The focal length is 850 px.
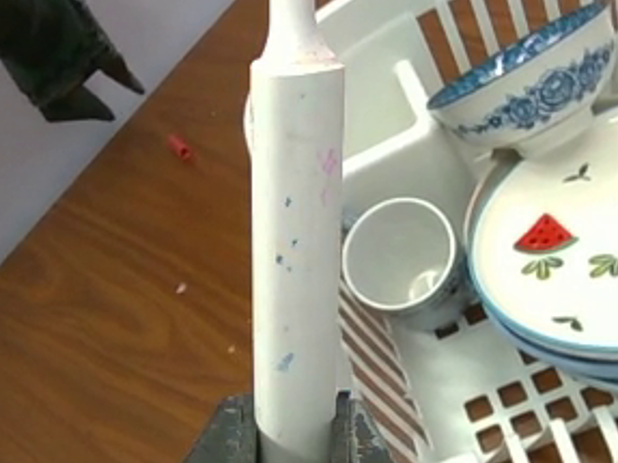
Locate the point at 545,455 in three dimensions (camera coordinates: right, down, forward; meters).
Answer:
(0.135, 0.127, 0.473)

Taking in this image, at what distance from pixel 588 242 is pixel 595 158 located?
0.072 meters

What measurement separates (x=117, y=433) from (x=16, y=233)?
0.317 metres

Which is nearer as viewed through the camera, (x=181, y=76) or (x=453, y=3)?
(x=453, y=3)

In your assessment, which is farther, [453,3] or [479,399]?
[453,3]

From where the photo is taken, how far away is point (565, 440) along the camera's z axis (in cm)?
43.0

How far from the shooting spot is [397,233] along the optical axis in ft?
1.667

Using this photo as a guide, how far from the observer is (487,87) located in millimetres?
468

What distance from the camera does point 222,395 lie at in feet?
1.985

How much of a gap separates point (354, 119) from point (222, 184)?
204mm

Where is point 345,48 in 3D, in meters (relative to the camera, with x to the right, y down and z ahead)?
(0.023, -0.117, 0.561)

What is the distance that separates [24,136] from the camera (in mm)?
836

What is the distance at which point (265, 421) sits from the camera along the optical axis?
4.78 inches

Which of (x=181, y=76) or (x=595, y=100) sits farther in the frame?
(x=181, y=76)

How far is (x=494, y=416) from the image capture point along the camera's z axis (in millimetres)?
499

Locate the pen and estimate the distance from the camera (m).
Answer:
(293,216), 0.111 m

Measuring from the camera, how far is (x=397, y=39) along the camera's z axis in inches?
22.37
